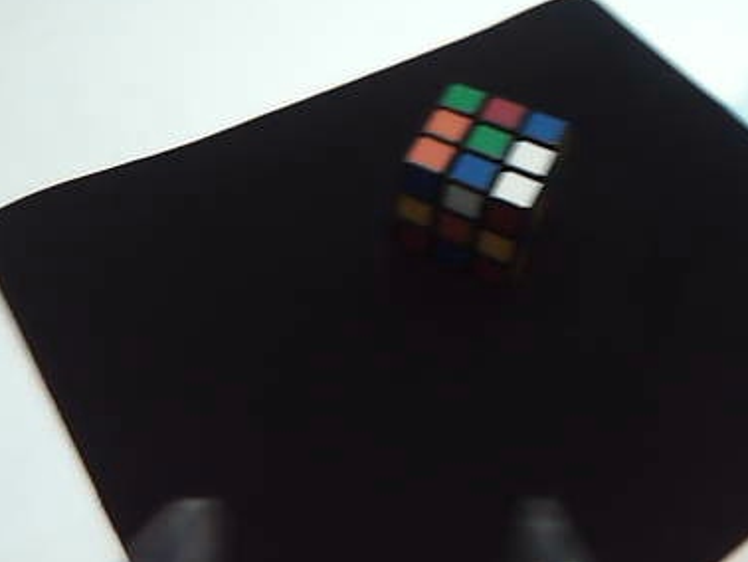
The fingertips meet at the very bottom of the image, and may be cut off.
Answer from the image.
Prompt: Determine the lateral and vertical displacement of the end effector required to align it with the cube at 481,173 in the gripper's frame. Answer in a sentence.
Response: Move the gripper 0.7 inches to the right and 3.8 inches down.

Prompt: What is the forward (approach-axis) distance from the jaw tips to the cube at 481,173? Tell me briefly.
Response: The cube at 481,173: 10.2 inches.

